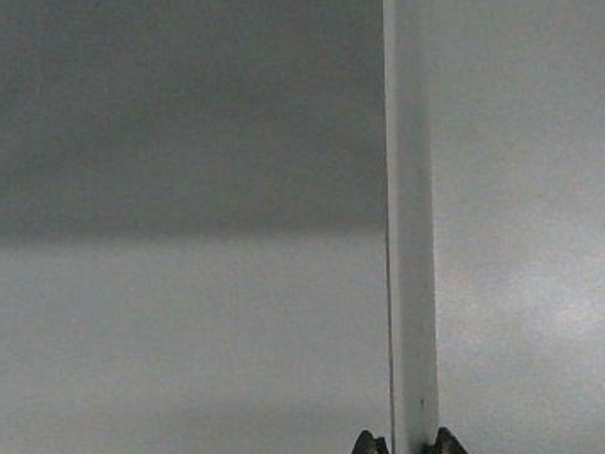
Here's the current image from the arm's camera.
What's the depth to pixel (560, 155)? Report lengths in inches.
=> Looks like 5 inches.
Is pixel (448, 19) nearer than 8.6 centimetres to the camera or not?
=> No.
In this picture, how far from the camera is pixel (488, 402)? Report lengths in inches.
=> That's 4 inches.
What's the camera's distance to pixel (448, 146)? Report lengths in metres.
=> Around 0.12 metres.
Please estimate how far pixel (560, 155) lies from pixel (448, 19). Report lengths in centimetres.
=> Somewhere around 3 centimetres.
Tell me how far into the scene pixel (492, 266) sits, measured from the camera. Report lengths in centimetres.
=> Estimated at 11 centimetres.
